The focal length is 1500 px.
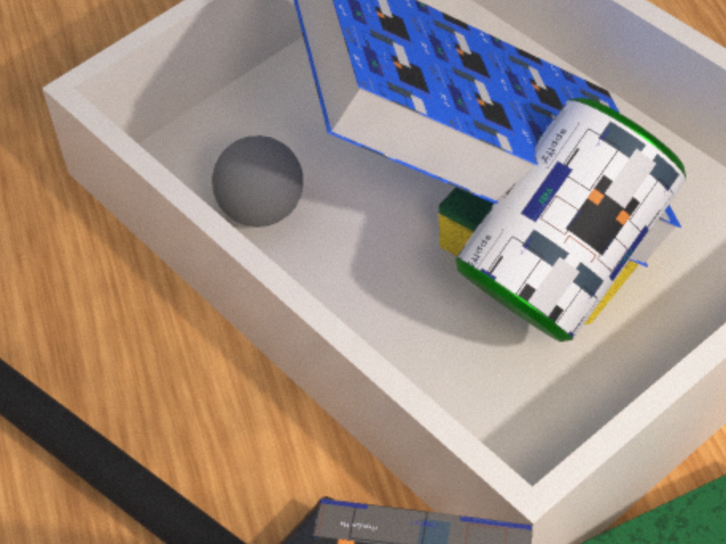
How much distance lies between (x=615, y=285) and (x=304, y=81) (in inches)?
10.13

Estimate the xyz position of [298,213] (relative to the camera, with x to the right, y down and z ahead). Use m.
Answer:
(-0.039, -0.035, 0.907)

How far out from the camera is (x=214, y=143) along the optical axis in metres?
0.95

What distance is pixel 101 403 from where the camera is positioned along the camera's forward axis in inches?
32.75

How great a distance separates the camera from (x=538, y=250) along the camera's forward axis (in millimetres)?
757

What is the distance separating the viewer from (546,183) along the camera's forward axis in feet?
2.51

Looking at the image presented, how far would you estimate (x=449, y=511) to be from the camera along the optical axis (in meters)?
0.76

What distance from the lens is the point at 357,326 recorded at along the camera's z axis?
851mm

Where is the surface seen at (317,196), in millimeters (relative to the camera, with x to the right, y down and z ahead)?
(-28, -46, 915)

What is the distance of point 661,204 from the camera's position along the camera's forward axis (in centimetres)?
77.5

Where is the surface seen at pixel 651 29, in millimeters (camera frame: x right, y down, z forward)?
(169, -142, 890)

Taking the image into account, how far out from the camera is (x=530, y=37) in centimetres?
98.9

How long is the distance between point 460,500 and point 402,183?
0.799 feet

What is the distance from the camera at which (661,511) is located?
73.8cm
